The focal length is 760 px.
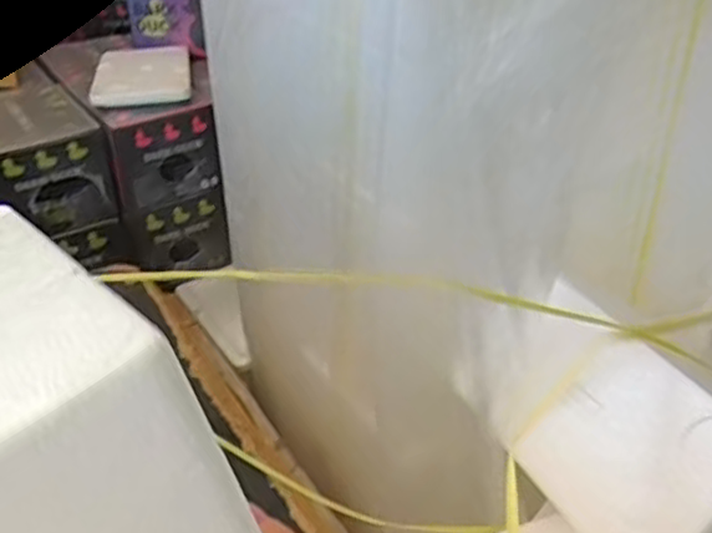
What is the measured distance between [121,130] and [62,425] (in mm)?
1068

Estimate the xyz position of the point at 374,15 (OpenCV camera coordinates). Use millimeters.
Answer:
(13, -186, 563)

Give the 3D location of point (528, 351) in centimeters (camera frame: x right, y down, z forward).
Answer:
(12.0, 5.9, 52.8)

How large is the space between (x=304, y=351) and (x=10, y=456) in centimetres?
73.4

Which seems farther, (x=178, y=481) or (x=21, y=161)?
(x=21, y=161)

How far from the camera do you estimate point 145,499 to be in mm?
206

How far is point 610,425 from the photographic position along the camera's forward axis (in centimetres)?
49.1

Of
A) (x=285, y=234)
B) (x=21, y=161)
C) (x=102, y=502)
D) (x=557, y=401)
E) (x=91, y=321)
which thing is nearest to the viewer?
(x=102, y=502)

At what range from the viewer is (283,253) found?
900 mm

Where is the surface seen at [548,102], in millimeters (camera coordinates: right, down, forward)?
(111, -94, 436)

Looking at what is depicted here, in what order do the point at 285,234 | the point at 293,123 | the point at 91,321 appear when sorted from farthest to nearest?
the point at 285,234
the point at 293,123
the point at 91,321

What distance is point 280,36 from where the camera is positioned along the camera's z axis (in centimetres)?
72.4

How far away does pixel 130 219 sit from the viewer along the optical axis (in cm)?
126.2

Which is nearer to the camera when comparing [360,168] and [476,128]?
[476,128]

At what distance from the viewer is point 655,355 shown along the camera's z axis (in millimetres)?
480

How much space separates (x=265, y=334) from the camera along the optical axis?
102.1 cm

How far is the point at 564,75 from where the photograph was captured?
0.44 metres

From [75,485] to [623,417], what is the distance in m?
0.38

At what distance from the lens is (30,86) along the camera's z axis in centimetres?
131.8

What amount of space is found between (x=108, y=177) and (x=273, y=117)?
53.4 centimetres

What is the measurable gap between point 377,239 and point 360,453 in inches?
10.12

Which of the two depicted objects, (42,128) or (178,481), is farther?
(42,128)

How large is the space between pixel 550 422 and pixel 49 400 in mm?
398
